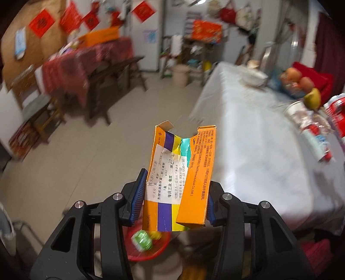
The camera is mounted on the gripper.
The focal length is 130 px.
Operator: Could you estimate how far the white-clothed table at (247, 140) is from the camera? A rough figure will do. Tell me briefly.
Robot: About 0.21 m from the camera.
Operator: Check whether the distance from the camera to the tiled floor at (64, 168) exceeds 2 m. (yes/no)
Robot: No.
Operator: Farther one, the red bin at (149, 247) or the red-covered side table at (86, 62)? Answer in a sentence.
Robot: The more distant is the red-covered side table.
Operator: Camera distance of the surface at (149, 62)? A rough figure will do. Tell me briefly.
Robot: Estimated at 2.09 m.
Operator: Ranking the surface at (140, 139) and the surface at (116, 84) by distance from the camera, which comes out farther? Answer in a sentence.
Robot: The surface at (116, 84) is the farther one.
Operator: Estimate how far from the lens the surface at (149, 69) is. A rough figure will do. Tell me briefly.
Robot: Roughly 2.20 m from the viewpoint.
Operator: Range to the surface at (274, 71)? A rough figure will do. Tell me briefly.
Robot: 0.44 m, roughly.
